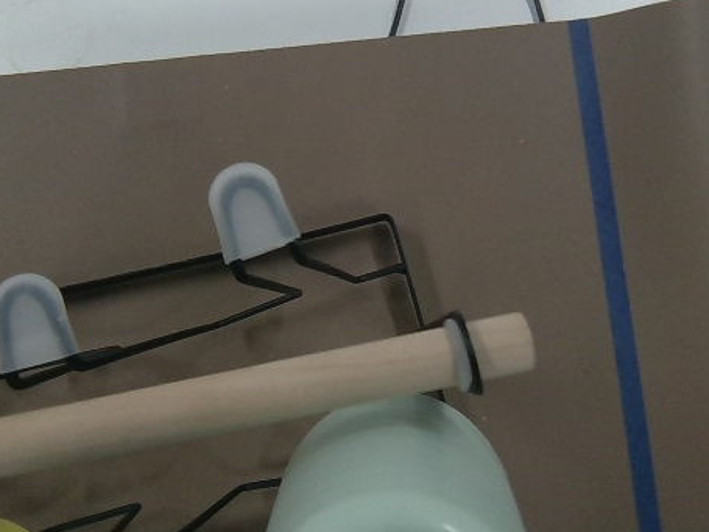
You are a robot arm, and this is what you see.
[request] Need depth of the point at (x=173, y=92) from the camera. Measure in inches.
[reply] 14.3
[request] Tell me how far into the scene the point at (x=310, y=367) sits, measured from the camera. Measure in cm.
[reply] 16.7
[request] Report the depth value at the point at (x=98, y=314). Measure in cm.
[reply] 35.3
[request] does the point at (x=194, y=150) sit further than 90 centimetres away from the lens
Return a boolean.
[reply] False
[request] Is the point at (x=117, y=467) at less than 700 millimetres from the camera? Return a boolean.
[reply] True
